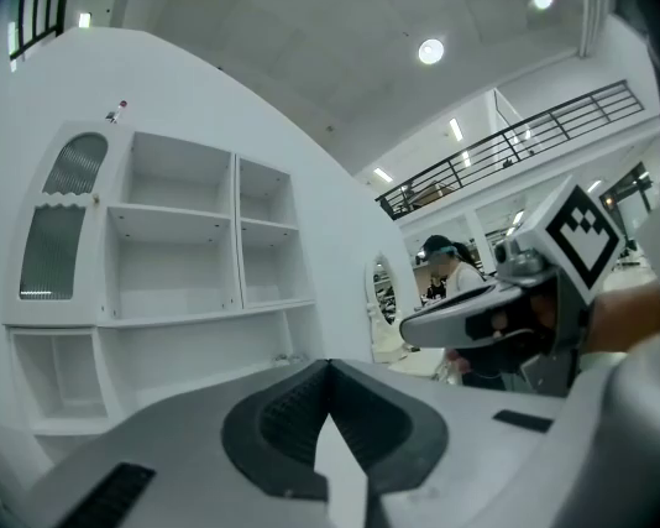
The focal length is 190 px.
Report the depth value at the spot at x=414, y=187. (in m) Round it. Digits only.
4.3
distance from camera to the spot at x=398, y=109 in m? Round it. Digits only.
3.8
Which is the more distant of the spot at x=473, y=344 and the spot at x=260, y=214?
spot at x=260, y=214
